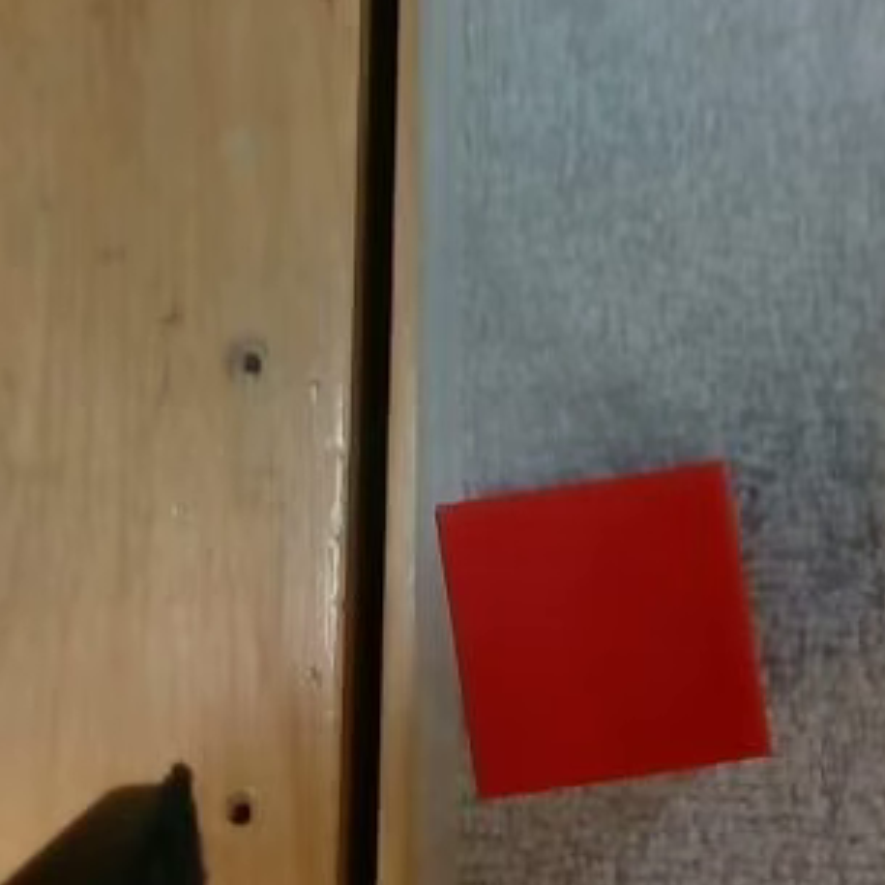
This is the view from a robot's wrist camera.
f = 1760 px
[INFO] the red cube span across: 3.9 cm
